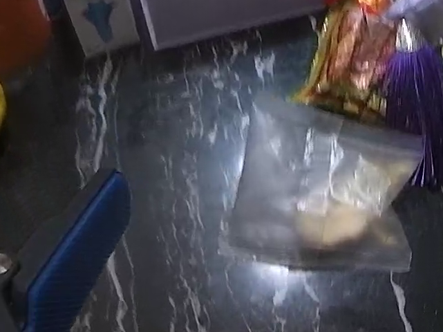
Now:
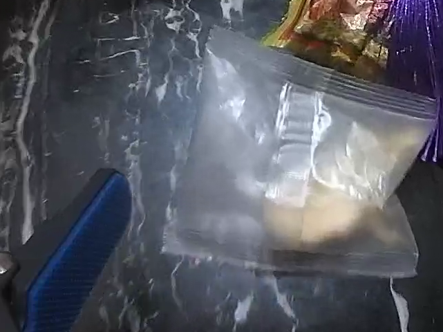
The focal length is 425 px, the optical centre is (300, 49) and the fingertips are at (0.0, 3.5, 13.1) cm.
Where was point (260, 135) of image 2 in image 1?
[292, 166]
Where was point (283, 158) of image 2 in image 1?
[309, 181]
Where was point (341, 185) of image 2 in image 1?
[351, 200]
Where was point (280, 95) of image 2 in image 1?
[306, 137]
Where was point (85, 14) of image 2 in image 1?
[144, 74]
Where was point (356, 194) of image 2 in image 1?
[362, 206]
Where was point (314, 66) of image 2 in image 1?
[331, 114]
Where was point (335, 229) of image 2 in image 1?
[347, 234]
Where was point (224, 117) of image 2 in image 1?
[265, 154]
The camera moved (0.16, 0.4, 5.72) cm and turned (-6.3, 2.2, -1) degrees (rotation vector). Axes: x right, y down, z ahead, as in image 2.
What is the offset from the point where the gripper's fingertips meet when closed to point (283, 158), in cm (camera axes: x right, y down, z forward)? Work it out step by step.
In image 1: (309, 181)
Lens distortion: too large to triangulate
Depth by eye ~ 13.1 cm
Right of the camera = (x - centre x) * depth / focal length = (283 - 300) * 13.1 / 425 = -0.5 cm
Down from the camera = (y - centre y) * depth / focal length = (158 - 49) * 13.1 / 425 = 3.4 cm
Offset = (right, down, depth) - fingertips = (-0.5, 3.4, 13.1) - (0.0, 3.5, 13.1) = (-0.5, -0.1, 0.0) cm
Would the fingertips close on that exact spot? yes
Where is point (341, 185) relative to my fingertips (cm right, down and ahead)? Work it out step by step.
In image 1: (351, 200)
Lens distortion: too large to triangulate
Depth by eye ~ 13.2 cm
Right of the camera ~ 1.3 cm
Down from the camera ~ 4.4 cm
Offset = (right, down, depth) - fingertips = (1.3, 4.4, 13.2) - (0.0, 3.5, 13.1) = (1.3, 0.9, 0.1) cm
Would the fingertips close on that exact spot? yes
